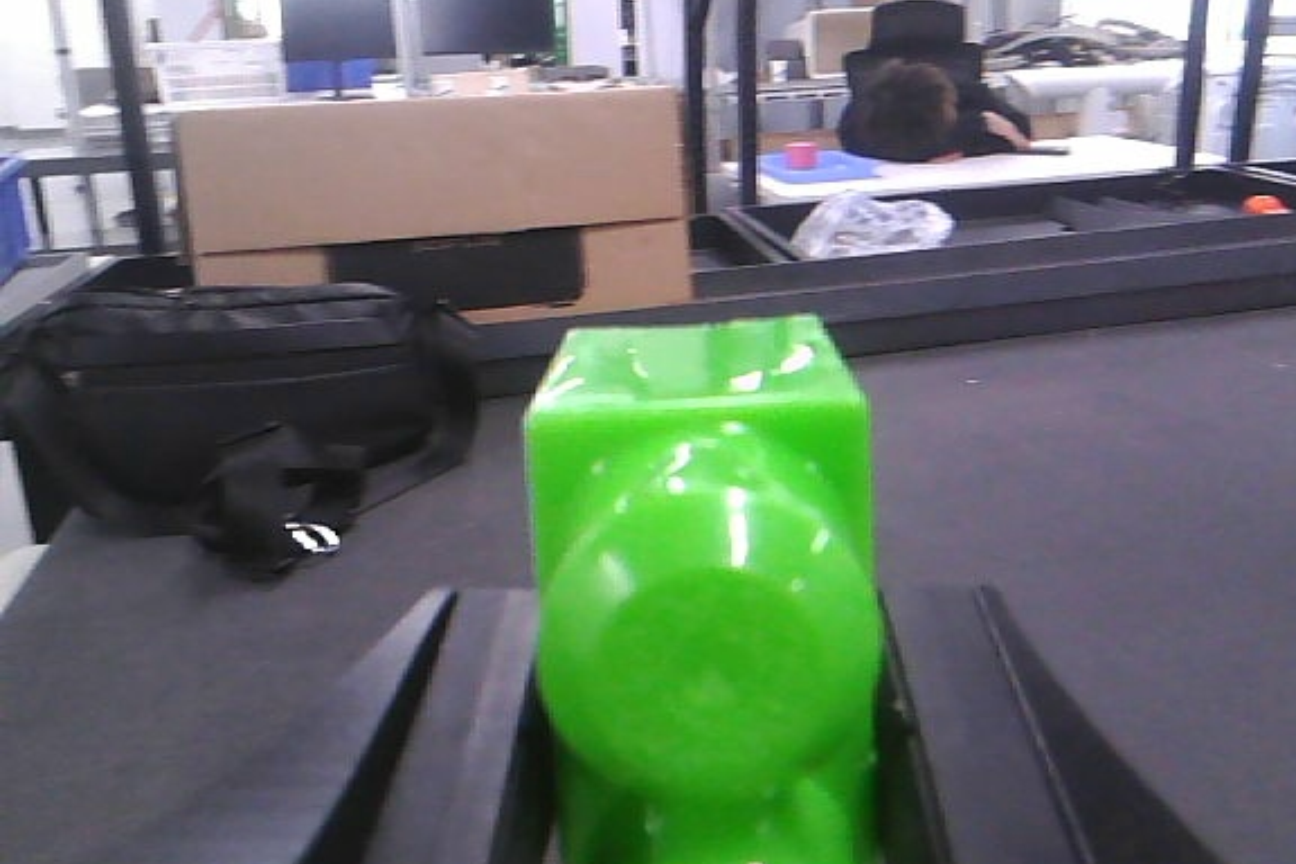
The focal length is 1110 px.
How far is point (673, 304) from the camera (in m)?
1.08
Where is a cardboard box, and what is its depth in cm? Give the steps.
Pixel: (523, 203)
Opposite edges: (186, 219), (685, 197)
Size in the image = √((685 - 186)² + (219 - 197)²) = 499 px
Physical size ≈ 45.1 cm
Distance from the camera = focal length × physical size / size in the image = 1110 × 45.1 / 499 = 100.3 cm
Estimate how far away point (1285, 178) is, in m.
2.11
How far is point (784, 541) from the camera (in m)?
0.09
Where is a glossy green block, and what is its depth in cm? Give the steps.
Pixel: (698, 455)
Opposite edges: (541, 640), (880, 622)
Size in the image = √((880 - 541)² + (640 - 622)²) = 339 px
Physical size ≈ 2.8 cm
Distance from the camera = focal length × physical size / size in the image = 1110 × 2.8 / 339 = 9.2 cm
